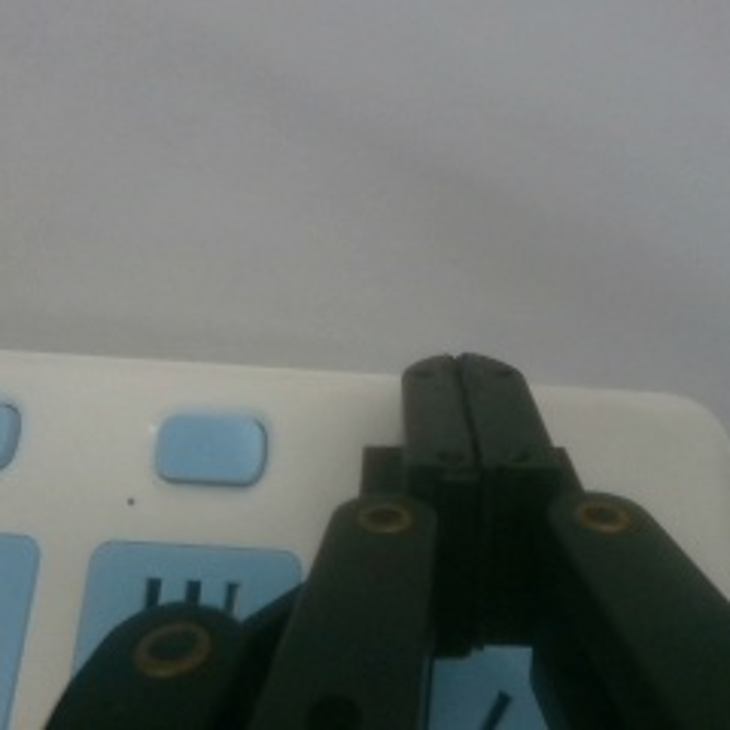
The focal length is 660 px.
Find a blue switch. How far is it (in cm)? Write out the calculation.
Pixel: (214, 448)
Endpoints: (156, 448), (266, 448)
Size in the image = 266 − 156 = 110 px
True size ≈ 1.8 cm
Depth = focal length × true size ÷ size in the image = 660 × 1.8 ÷ 110 = 10.8 cm
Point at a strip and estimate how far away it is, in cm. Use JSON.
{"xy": [62, 399], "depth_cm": 11.3}
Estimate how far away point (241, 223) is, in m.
0.157
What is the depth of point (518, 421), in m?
0.086
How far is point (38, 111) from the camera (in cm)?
16.0
